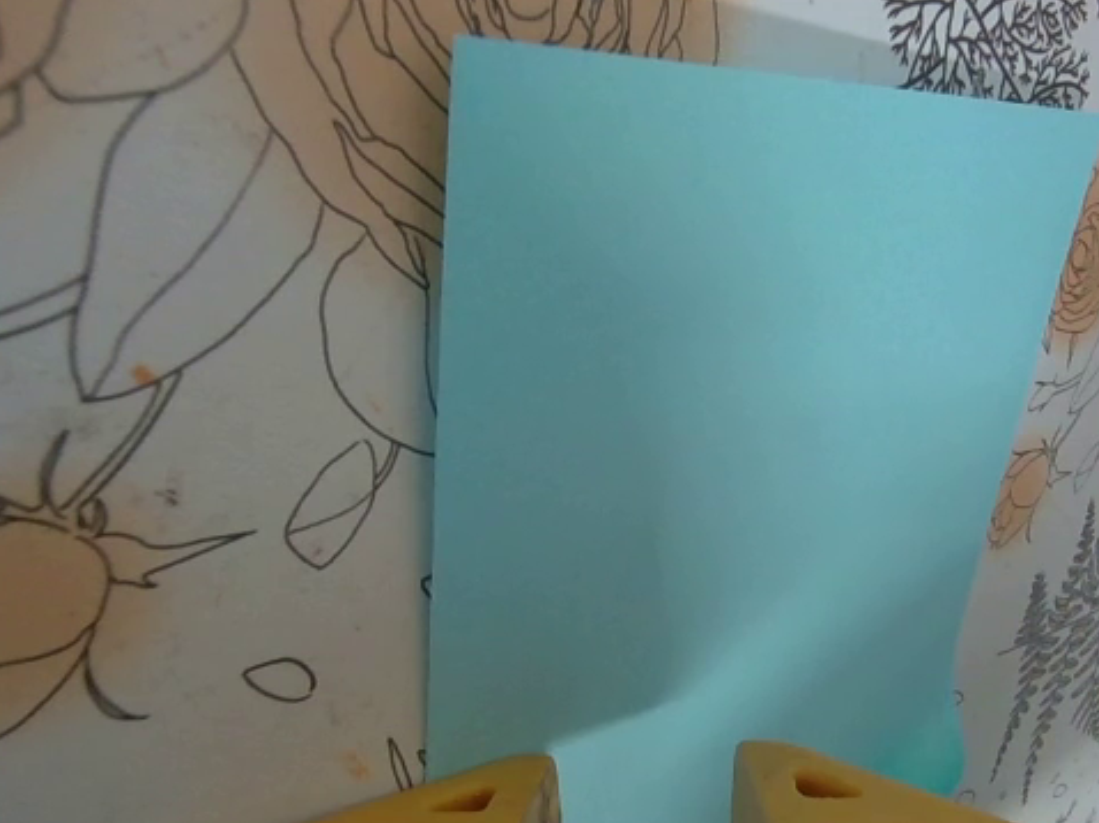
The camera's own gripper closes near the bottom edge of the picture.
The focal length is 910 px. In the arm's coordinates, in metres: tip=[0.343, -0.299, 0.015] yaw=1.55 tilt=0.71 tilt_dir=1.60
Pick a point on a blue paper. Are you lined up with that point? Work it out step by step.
Blue paper: pixel (748, 302)
Going straight down, the gripper lands at: (604, 760)
Gap right in the image ≈ 0.019 m
Gap up in the image ≈ 0.047 m
Image right, in the arm's axes = (cos(yaw), sin(yaw)) = (cos(1.55), sin(1.55)) = (0.021, 1.000)
Image up, in the arm's axes = (-sin(yaw), cos(yaw)) = (-1.000, 0.021)
Move = gap right × image right + gap up × image up = 0.019 × (0.021, 1.000) + 0.047 × (-1.000, 0.021) = (-0.047, 0.020) m
New position = tip + move = (0.343, -0.299) + (-0.047, 0.020) = (0.296, -0.279) m
Distance to move = √((-0.047)² + 0.020²) = 0.051 m
Lined up (within 0.02 m)? 0.051 ≥ 0.02, so no
